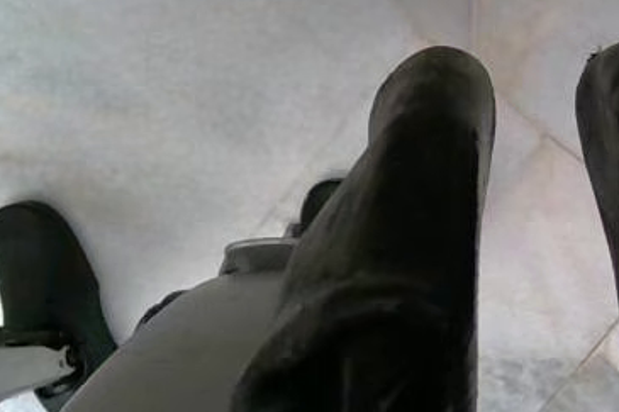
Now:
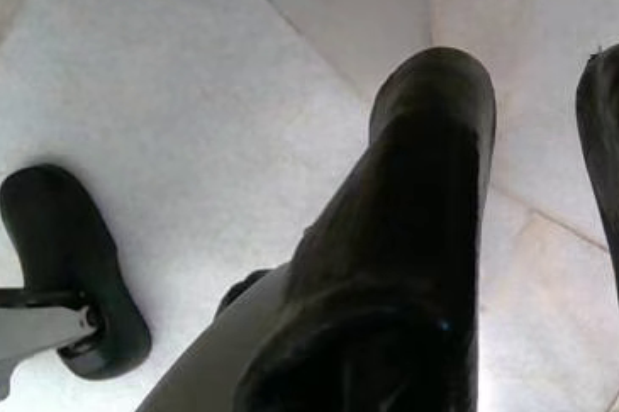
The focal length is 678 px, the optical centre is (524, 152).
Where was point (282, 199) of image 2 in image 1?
[295, 82]
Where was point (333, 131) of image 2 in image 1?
[357, 22]
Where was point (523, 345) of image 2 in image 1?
[515, 271]
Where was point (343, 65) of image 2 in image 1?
out of view
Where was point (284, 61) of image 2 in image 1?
out of view
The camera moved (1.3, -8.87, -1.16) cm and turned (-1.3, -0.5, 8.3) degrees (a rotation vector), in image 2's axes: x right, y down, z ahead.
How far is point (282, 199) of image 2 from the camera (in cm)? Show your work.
In image 1: (295, 82)
Lens distortion: small
Without the rotation = (295, 82) rotated by (1.3, 0.5, -8.3) degrees = (292, 100)
Disparity in y = 100 - 199 = -99 px
Pixels from centre = 100 - 152 = -52 px
Depth = (focal length * move down - pixels from centre * move ahead) / disparity = (678 * (-8.87) - (-52) * (-1.16)) / (-99) = (-6013.86 - 60.32) / (-99) = -6074.18 / (-99) = 61.4 cm
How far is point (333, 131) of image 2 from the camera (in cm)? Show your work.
In image 1: (357, 22)
Lens distortion: small
Without the rotation = (357, 22) rotated by (1.3, 0.5, -8.3) degrees = (344, 31)
Disparity in y = 31 - 131 = -100 px
Pixels from centre = 31 - 152 = -121 px
Depth = (focal length * move down - pixels from centre * move ahead) / disparity = (678 * (-8.87) - (-121) * (-1.16)) / (-100) = (-6013.86 - 140.36) / (-100) = -6154.22 / (-100) = 61.5 cm
